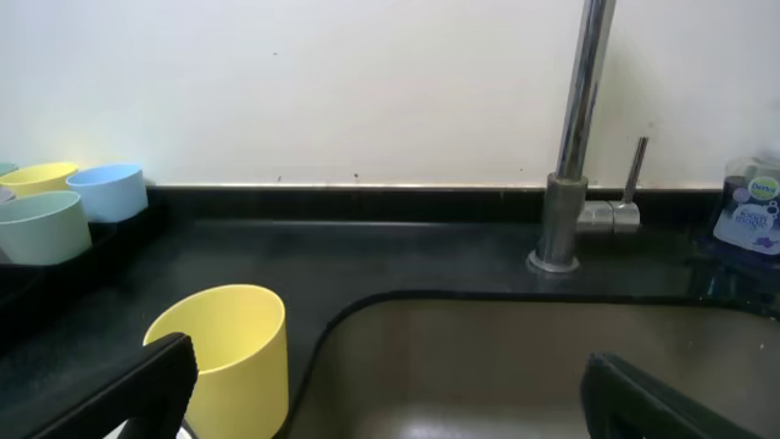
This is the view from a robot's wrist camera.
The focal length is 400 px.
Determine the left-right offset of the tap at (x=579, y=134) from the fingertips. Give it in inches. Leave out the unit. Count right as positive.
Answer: 6.5
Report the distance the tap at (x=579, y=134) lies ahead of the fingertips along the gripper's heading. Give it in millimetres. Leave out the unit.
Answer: 281
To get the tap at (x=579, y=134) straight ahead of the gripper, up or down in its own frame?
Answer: down
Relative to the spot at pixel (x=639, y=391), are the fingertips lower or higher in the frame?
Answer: higher
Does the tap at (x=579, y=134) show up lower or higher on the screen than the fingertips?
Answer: higher
